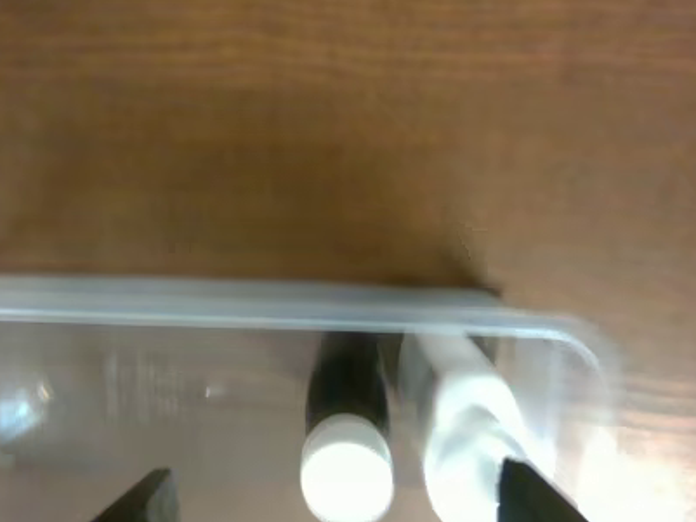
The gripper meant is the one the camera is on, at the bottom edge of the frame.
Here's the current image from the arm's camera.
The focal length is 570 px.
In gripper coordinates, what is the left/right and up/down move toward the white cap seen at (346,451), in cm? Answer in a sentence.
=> You'd move 0.9cm to the right and 5.0cm down.
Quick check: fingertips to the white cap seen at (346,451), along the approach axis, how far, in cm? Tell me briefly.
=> Something like 7.1cm.
